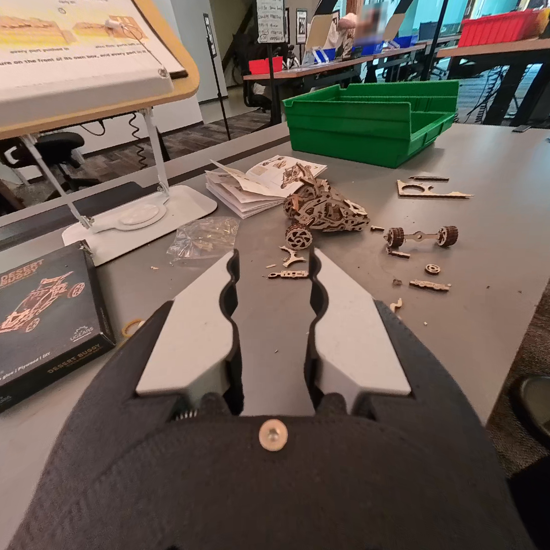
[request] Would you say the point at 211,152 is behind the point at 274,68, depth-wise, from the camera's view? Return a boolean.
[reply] False
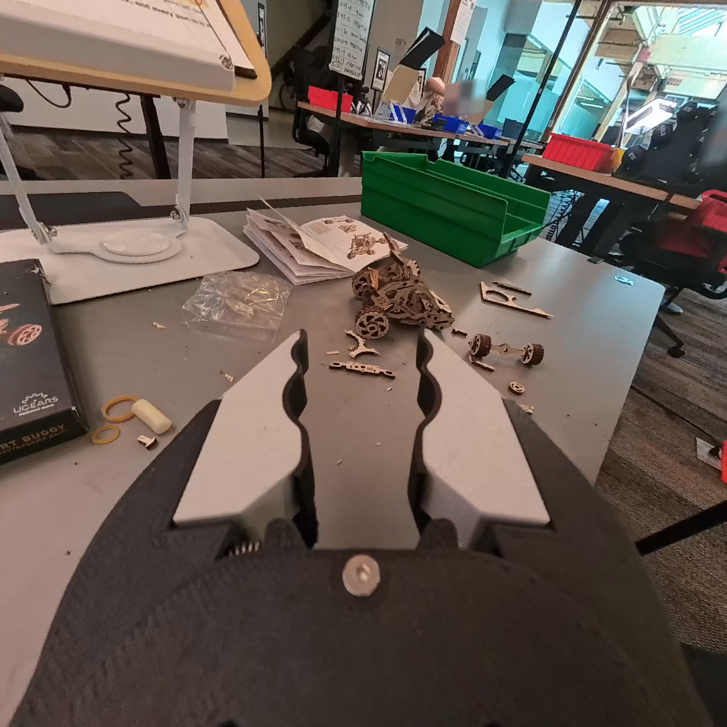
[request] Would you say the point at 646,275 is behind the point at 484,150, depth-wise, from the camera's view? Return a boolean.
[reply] False
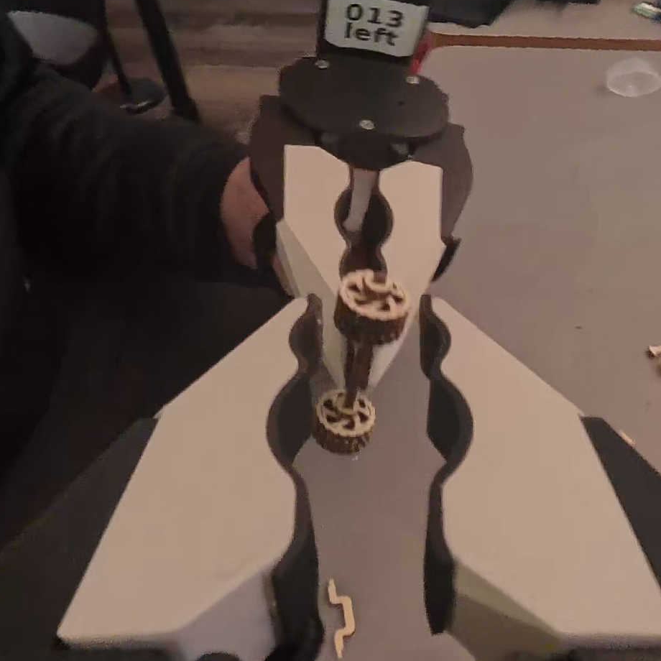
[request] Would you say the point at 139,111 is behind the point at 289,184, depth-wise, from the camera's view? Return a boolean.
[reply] True
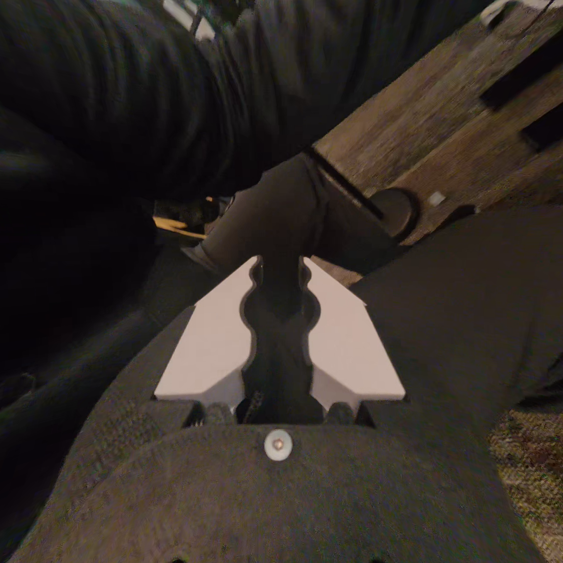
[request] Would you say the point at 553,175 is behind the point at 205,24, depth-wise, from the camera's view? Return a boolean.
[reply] False
